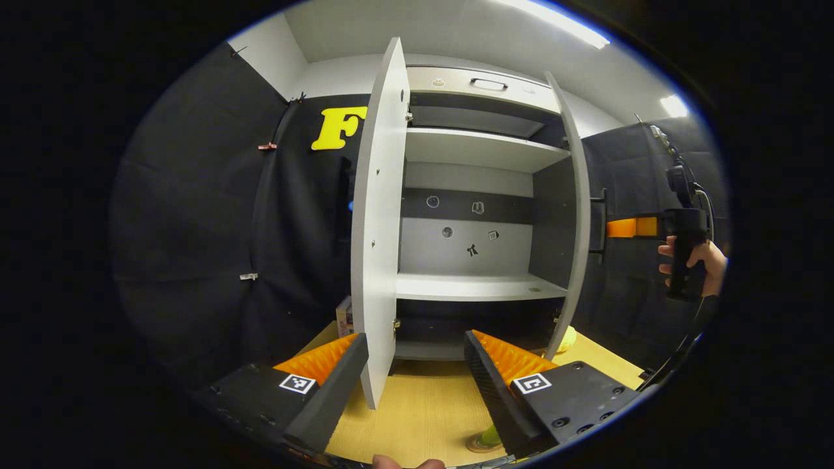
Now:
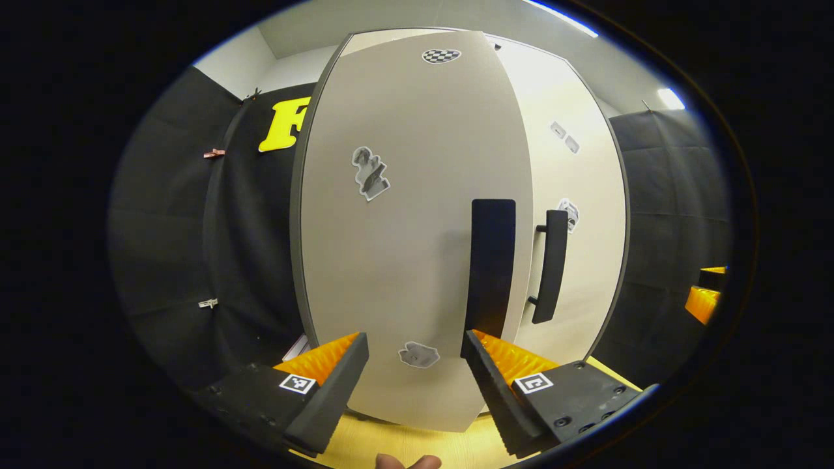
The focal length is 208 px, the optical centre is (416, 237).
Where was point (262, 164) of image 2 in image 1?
[314, 161]
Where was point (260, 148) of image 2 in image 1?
[313, 147]
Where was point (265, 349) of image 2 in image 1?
[296, 323]
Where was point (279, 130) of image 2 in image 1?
[329, 133]
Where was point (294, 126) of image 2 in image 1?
[343, 131]
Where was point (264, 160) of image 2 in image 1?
[316, 157]
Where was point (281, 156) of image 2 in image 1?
[332, 156]
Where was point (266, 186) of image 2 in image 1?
[318, 180]
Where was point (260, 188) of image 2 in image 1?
[312, 181]
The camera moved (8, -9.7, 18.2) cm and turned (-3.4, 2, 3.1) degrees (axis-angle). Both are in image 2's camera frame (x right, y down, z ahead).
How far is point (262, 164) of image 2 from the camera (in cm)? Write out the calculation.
In image 1: (314, 161)
Lens distortion: too large to triangulate
Depth: about 61.0 cm
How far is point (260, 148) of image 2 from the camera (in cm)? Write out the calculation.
In image 1: (313, 147)
Lens distortion: too large to triangulate
Depth: about 60.2 cm
